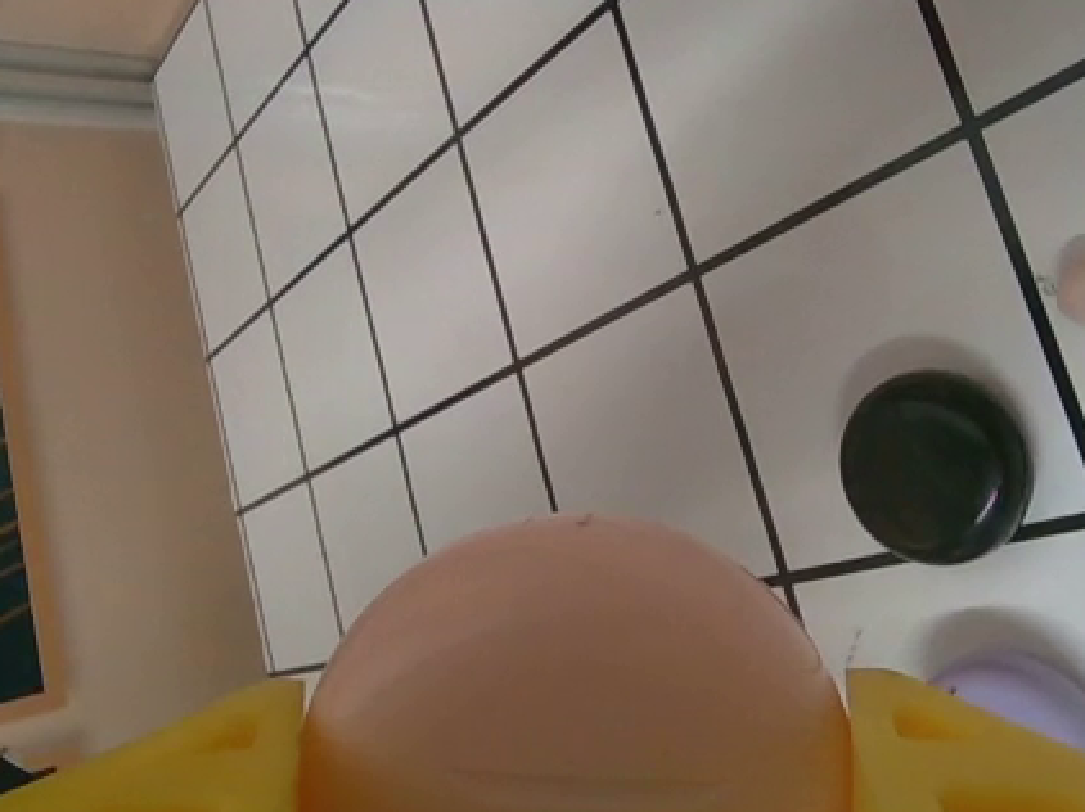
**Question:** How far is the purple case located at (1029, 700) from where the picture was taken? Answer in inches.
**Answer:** Its depth is about 9.3 in.

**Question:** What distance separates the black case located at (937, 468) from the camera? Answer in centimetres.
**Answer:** That's 25.1 cm.

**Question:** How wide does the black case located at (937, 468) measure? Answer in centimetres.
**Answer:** About 4.7 cm across.

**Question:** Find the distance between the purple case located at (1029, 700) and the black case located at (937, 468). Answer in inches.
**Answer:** They're about 2.3 in apart.

